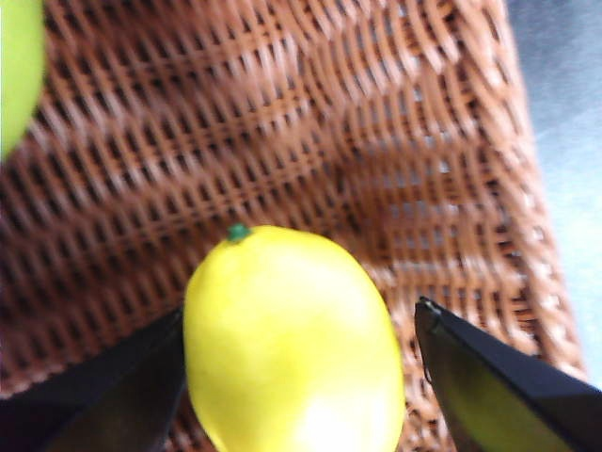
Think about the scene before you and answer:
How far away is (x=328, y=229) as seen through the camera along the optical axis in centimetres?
15.5

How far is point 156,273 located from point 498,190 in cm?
10.4

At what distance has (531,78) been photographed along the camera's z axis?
0.623 ft

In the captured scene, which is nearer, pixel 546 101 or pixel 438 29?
pixel 438 29

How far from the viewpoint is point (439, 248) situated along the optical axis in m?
0.139

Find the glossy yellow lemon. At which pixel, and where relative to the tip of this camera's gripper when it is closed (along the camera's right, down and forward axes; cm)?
(292, 348), offset (-0.4, 0.1, -3.4)

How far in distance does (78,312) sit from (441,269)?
114 millimetres

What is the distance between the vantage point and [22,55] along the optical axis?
76 mm

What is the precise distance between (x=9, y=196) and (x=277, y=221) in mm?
77

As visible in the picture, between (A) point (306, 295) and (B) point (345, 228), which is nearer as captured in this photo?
(A) point (306, 295)

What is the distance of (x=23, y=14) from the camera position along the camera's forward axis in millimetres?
75

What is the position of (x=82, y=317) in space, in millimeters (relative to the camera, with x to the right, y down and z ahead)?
(-67, 27, 128)

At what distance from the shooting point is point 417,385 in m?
0.173

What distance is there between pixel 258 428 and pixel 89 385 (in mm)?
37

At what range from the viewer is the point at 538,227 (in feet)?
0.391

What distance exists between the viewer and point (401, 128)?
0.425ft

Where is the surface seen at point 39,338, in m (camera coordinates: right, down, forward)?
(-0.078, 0.032, 0.125)

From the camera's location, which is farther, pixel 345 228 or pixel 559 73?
pixel 559 73
